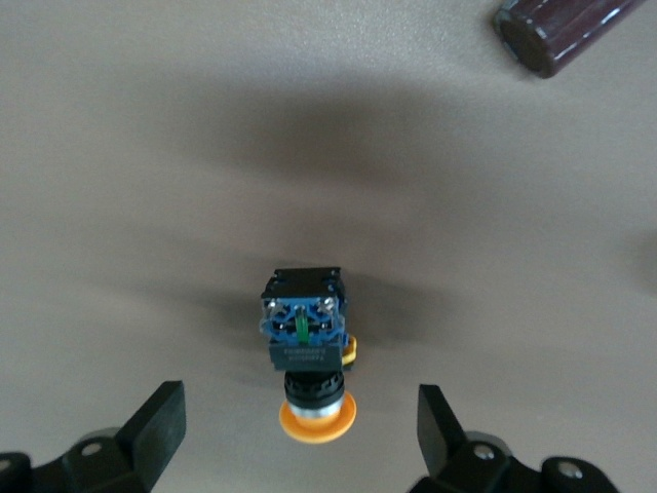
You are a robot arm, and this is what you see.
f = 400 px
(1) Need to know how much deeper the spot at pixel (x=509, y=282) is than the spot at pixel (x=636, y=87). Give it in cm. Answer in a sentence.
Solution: With the spot at pixel (x=636, y=87) set to zero depth, the spot at pixel (x=509, y=282) sits at 3.6 cm.
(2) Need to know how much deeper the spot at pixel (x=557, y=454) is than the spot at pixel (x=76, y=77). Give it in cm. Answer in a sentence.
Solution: With the spot at pixel (x=76, y=77) set to zero depth, the spot at pixel (x=557, y=454) sits at 6.4 cm.
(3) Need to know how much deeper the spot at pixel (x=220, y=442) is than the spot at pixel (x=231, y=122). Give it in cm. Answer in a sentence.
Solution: With the spot at pixel (x=231, y=122) set to zero depth, the spot at pixel (x=220, y=442) sits at 7.8 cm.
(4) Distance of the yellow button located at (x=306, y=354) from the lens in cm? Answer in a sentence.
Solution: The camera depth at the yellow button located at (x=306, y=354) is 17.5 cm.
